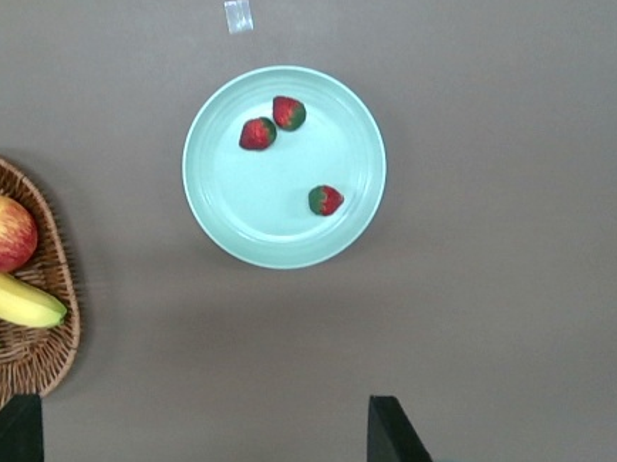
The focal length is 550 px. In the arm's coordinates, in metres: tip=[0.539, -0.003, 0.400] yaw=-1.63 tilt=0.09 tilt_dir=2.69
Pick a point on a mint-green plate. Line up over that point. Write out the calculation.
Mint-green plate: at (245, 194)
Where the gripper would land: (245, 192)
Gap right in the image ≈ -0.001 m
Gap up in the image ≈ -0.001 m
Image right, in the arm's axes = (cos(yaw), sin(yaw)) = (cos(-1.63), sin(-1.63)) = (-0.059, -0.998)
Image up, in the arm's axes = (-sin(yaw), cos(yaw)) = (0.998, -0.059)
Move = gap right × image right + gap up × image up = -0.001 × (-0.059, -0.998) + (-0.001) × (0.998, -0.059) = (-0.001, 0.001) m
Goal = tip + move = (0.539, -0.003) + (-0.001, 0.001) = (0.538, -0.002) m
Length of the move = √((-0.001)² + 0.001²) = 0.001 m
Lined up already (within 0.02 m)? 0.001 < 0.02, so yes
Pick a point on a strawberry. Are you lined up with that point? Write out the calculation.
Strawberry: at (258, 135)
Where the gripper would land: (245, 192)
Gap right in the image ≈ 0.014 m
Gap up in the image ≈ 0.058 m
Image right, in the arm's axes = (cos(yaw), sin(yaw)) = (cos(-1.63), sin(-1.63)) = (-0.059, -0.998)
Image up, in the arm's axes = (-sin(yaw), cos(yaw)) = (0.998, -0.059)
Move = gap right × image right + gap up × image up = 0.014 × (-0.059, -0.998) + 0.058 × (0.998, -0.059) = (0.057, -0.017) m
Goal = tip + move = (0.539, -0.003) + (0.057, -0.017) = (0.596, -0.020) m
Length of the move = √(0.057² + (-0.017)²) = 0.059 m
Lined up (within 0.02 m)? 0.059 ≥ 0.02, so no
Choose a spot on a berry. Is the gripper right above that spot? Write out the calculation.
Berry: at (324, 199)
Where the gripper would land: (245, 192)
Gap right in the image ≈ 0.076 m
Gap up in the image ≈ -0.003 m
Image right, in the arm's axes = (cos(yaw), sin(yaw)) = (cos(-1.63), sin(-1.63)) = (-0.059, -0.998)
Image up, in the arm's axes = (-sin(yaw), cos(yaw)) = (0.998, -0.059)
Move = gap right × image right + gap up × image up = 0.076 × (-0.059, -0.998) + (-0.003) × (0.998, -0.059) = (-0.007, -0.076) m
Goal = tip + move = (0.539, -0.003) + (-0.007, -0.076) = (0.532, -0.079) m
Length of the move = √((-0.007)² + (-0.076)²) = 0.076 m
Lined up (within 0.02 m)? 0.076 ≥ 0.02, so no
